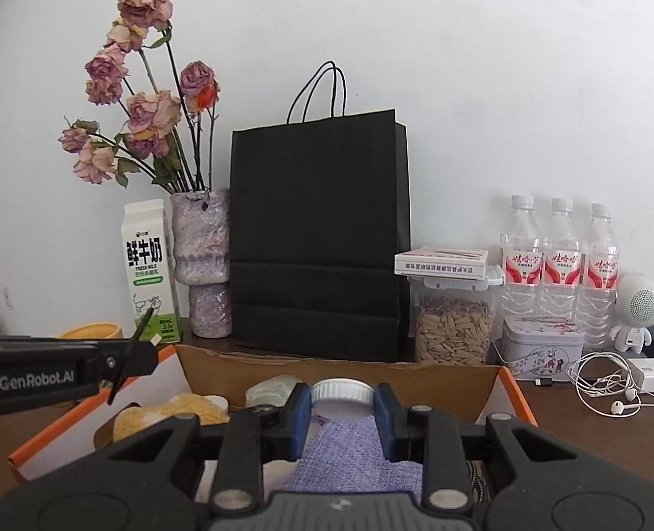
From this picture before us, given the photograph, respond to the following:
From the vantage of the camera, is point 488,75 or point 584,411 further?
point 488,75

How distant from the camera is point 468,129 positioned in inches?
19.19

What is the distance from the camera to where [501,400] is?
0.255 m

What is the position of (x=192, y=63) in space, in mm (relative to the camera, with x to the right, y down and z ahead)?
(-185, -283, 427)

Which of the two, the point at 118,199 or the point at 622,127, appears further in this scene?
the point at 118,199

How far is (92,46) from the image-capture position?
73.6 cm

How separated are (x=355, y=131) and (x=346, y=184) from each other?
0.230 ft

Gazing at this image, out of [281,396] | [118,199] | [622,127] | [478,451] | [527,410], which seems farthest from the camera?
[118,199]

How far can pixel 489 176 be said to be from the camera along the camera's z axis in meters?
0.489

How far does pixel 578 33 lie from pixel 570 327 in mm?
465

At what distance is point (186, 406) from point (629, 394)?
1.527 ft

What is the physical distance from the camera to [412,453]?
0.289ft

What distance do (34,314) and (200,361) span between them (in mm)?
1165

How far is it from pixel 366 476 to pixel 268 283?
368 mm

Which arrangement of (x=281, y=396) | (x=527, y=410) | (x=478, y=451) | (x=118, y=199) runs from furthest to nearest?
1. (x=118, y=199)
2. (x=281, y=396)
3. (x=527, y=410)
4. (x=478, y=451)

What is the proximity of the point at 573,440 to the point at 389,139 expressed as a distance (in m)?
0.385

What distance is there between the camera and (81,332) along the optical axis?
39.9cm

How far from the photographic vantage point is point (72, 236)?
0.844 m

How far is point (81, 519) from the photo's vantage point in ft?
0.128

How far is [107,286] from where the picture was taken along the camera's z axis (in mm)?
811

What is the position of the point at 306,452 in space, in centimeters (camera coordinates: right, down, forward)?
(-1.2, 10.3, 18.5)

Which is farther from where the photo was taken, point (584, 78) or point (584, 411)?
point (584, 78)

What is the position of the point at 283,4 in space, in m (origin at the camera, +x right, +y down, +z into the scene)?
(-0.083, -0.484, 0.545)
